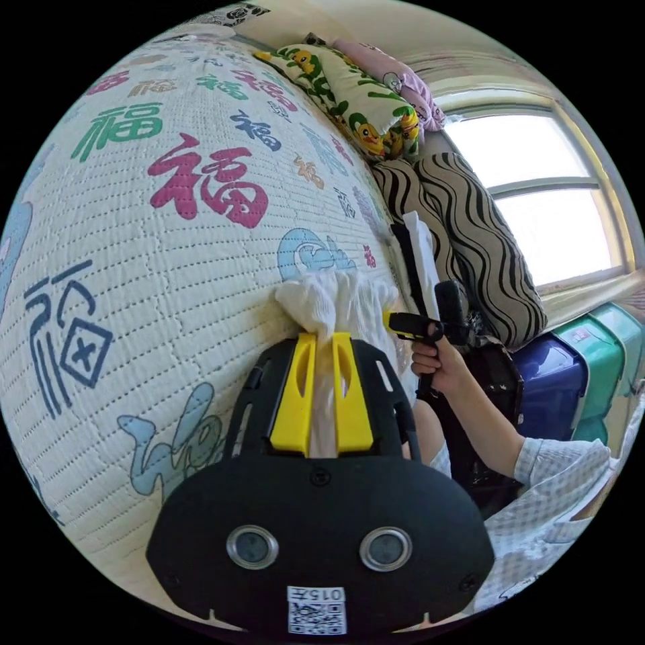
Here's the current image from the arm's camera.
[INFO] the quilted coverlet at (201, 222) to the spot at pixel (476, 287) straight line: 108.4 cm
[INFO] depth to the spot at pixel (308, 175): 25.0 cm
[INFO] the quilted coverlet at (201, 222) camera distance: 11.5 cm
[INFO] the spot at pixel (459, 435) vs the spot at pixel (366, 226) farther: The spot at pixel (459, 435)
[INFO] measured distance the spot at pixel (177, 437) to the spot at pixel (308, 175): 36.5 cm
